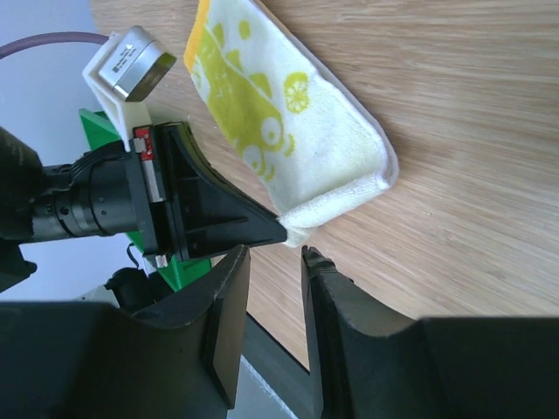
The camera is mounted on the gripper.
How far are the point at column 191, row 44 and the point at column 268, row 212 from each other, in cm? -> Approximately 19 cm.
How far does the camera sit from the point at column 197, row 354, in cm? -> Approximately 6 cm.
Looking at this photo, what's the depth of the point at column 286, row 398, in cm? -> Approximately 48 cm.
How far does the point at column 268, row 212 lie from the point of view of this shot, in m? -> Approximately 0.27 m.
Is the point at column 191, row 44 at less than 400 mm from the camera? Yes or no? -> Yes.
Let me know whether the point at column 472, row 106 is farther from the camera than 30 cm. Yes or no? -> No.
